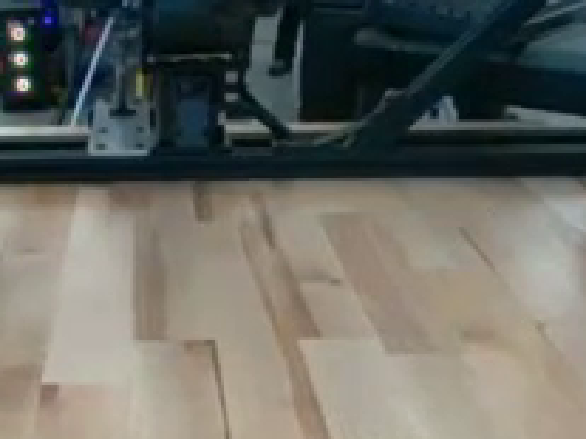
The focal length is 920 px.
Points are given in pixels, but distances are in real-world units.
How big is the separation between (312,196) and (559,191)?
145 mm

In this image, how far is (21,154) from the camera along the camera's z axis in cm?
50.7

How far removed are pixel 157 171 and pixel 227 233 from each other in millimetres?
90

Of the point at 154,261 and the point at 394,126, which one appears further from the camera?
the point at 394,126

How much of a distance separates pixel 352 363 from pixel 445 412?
0.135 feet

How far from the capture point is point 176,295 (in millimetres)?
393

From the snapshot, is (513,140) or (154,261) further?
(513,140)

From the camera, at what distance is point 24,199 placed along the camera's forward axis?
18.10 inches

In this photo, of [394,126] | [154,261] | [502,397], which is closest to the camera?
[502,397]

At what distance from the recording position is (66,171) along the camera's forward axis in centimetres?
50.7

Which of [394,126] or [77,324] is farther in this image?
[394,126]

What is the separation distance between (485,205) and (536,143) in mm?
134

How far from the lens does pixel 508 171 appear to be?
1.891 ft

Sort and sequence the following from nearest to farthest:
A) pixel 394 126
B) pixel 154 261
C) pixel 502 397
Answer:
pixel 502 397, pixel 154 261, pixel 394 126

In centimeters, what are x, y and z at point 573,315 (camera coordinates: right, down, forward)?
(12.1, 4.3, 41.8)

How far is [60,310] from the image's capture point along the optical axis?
1.222ft

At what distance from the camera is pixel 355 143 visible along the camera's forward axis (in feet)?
1.847

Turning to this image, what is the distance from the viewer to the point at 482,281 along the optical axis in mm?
437

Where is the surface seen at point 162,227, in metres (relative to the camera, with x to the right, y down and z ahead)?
(-0.065, 0.004, 0.450)

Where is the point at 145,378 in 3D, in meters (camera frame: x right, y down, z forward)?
(-0.056, 0.059, 0.337)

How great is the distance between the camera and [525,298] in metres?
0.427

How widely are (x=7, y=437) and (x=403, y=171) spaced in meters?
0.318

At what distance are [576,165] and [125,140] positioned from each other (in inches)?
10.94
